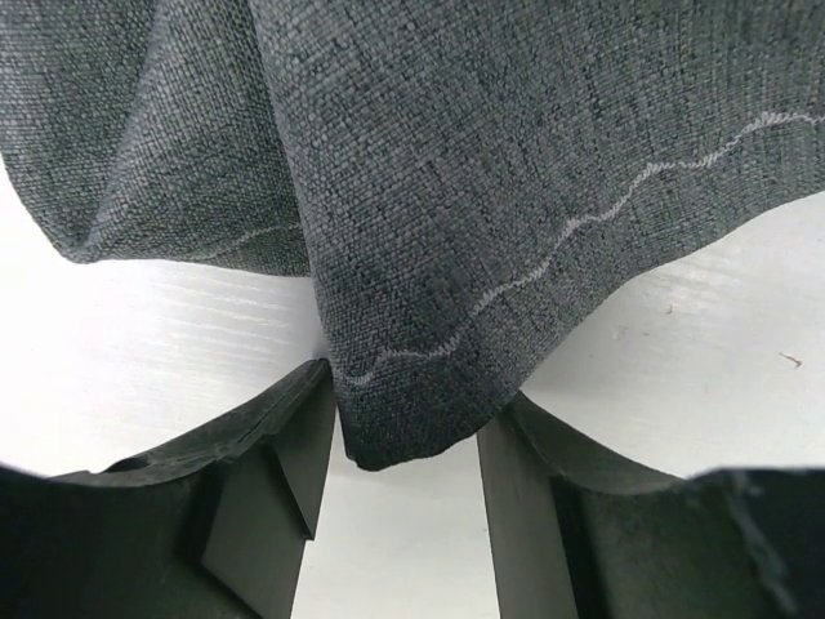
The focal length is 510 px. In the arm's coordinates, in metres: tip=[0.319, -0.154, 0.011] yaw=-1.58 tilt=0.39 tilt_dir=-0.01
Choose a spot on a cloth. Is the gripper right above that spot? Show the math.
Cloth: pixel (471, 167)
Going straight down, the gripper lands at: (402, 369)
Offset right in the image ≈ 0.013 m
Offset up in the image ≈ 0.066 m
Image right, in the arm's axes = (cos(yaw), sin(yaw)) = (cos(-1.58), sin(-1.58)) = (-0.009, -1.000)
Image up, in the arm's axes = (-sin(yaw), cos(yaw)) = (1.000, -0.009)
Move = offset right × image right + offset up × image up = 0.013 × (-0.009, -1.000) + 0.066 × (1.000, -0.009) = (0.066, -0.014) m
Goal = tip + move = (0.319, -0.154) + (0.066, -0.014) = (0.385, -0.168) m
Distance to move = √(0.066² + (-0.014)²) = 0.067 m
Lined up (within 0.02 m)? 0.067 ≥ 0.02, so no
